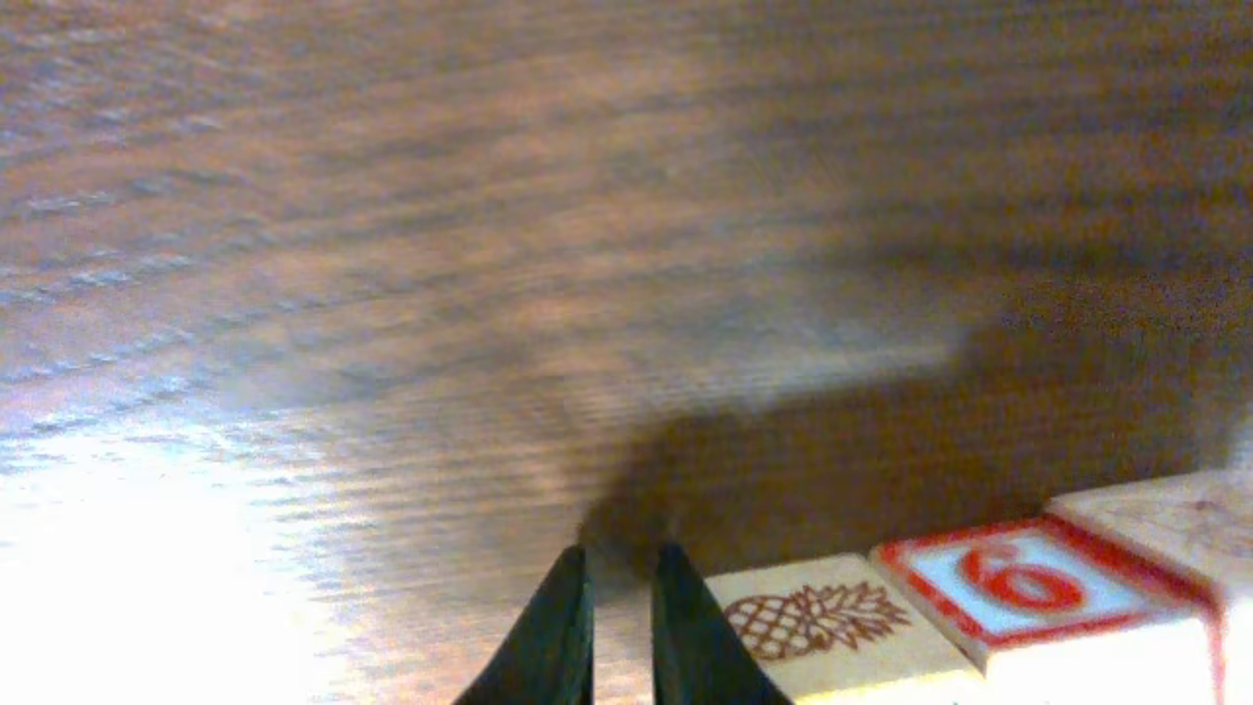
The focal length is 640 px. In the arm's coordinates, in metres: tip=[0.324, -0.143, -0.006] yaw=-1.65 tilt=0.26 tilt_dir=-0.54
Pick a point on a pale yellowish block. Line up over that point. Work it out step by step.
Pale yellowish block: at (846, 647)
Where the gripper would land: (617, 562)
Offset right in the image ≈ 0.028 m
Offset up in the image ≈ -0.002 m
Image right, in the arm's axes = (cos(yaw), sin(yaw)) = (cos(-1.65), sin(-1.65)) = (-0.079, -0.997)
Image up, in the arm's axes = (-sin(yaw), cos(yaw)) = (0.997, -0.079)
Move = offset right × image right + offset up × image up = 0.028 × (-0.079, -0.997) + (-0.002) × (0.997, -0.079) = (-0.004, -0.028) m
Target = tip + move = (0.324, -0.143) + (-0.004, -0.028) = (0.320, -0.171) m
Length of the move = √((-0.004)² + (-0.028)²) = 0.028 m
Already lined up (within 0.02 m)? 0.028 ≥ 0.02, so no
